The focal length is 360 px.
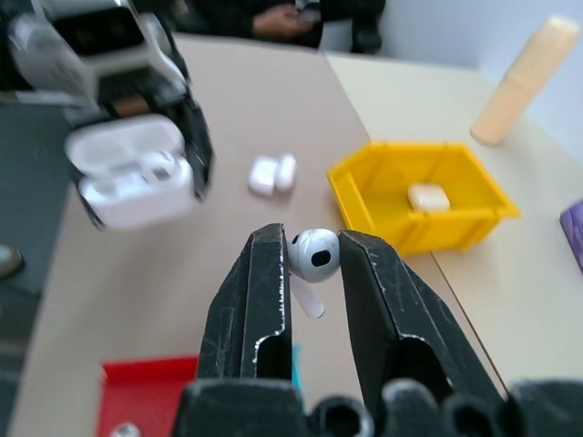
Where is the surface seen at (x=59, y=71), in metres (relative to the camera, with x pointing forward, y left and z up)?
(0.206, 0.131, 0.085)

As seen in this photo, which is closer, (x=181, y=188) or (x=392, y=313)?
(x=392, y=313)

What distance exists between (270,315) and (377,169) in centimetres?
37.8

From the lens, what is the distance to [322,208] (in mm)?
428

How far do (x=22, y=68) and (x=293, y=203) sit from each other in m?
0.279

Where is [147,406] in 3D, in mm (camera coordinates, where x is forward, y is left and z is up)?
(260, 102, -137)

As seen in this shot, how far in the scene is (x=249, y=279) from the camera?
2.69 inches

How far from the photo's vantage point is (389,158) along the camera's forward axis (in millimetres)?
410

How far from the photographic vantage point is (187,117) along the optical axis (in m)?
0.223

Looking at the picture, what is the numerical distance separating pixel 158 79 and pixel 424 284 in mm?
195

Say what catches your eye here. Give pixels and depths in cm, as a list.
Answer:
- earbuds (311, 259): 9.5 cm

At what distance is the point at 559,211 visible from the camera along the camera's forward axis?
1.713 ft

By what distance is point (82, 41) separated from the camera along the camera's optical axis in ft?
0.586

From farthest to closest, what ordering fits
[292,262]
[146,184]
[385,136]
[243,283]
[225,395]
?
1. [385,136]
2. [146,184]
3. [292,262]
4. [243,283]
5. [225,395]

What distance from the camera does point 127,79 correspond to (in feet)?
0.666

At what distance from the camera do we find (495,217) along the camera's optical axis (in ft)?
1.200

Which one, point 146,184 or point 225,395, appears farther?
point 146,184

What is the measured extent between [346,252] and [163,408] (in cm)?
24.1
